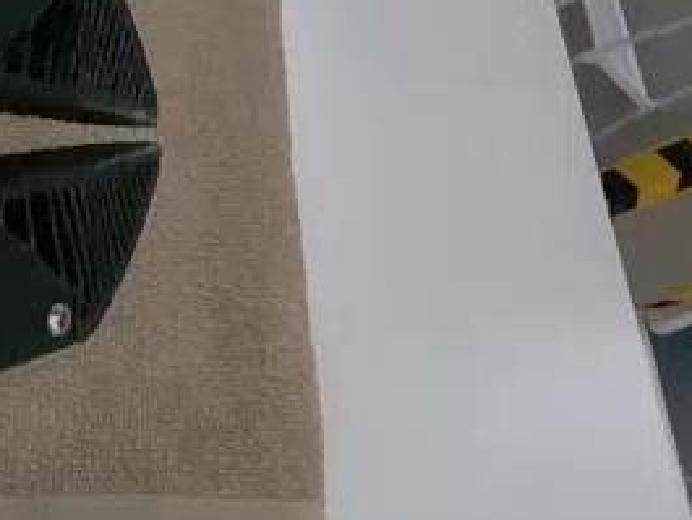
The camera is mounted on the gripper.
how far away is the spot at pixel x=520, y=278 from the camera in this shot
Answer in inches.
Its depth is about 19.7 inches.
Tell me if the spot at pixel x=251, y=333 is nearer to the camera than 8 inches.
no
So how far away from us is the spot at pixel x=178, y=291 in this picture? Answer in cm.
Around 27.9 centimetres.
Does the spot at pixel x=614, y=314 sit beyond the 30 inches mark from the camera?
no
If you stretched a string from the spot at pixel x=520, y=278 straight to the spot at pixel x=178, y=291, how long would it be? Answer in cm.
It's about 25.6 centimetres.
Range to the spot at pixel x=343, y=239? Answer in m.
Roughly 0.384 metres.
